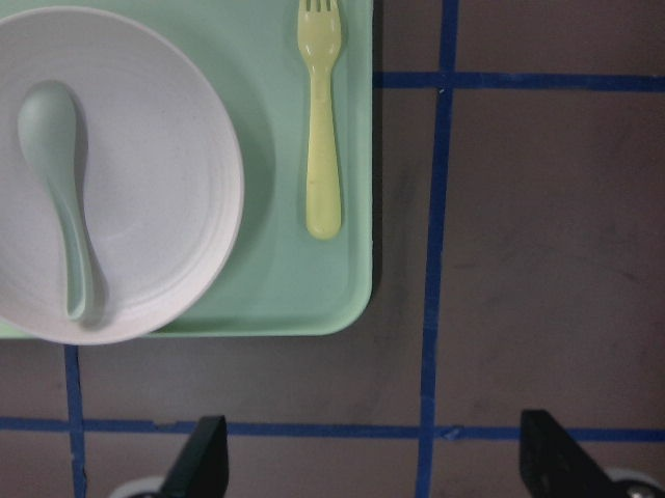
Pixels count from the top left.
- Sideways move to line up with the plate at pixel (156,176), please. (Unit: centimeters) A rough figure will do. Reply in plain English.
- In the left-right direction, the plate at pixel (156,176) is displaced from the claw by 13 cm to the left.
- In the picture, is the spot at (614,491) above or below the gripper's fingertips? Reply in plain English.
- The spot at (614,491) appears below the gripper's fingertips in the picture.
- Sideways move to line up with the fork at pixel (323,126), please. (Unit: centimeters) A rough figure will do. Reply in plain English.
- In the left-right direction, the fork at pixel (323,126) is displaced from the claw by 2 cm to the left.
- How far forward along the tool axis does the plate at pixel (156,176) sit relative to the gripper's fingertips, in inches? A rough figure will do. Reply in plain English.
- Projected onto the approach axis, the distance from the fingertips to the plate at pixel (156,176) comes to 6 in.
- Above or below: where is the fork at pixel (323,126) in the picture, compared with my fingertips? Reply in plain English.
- In the picture, the fork at pixel (323,126) is above the fingertips.
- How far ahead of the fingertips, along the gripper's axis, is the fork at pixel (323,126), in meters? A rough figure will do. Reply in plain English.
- The fork at pixel (323,126) lies ahead of the gripper tips, along the gripper axis, by 0.15 m.
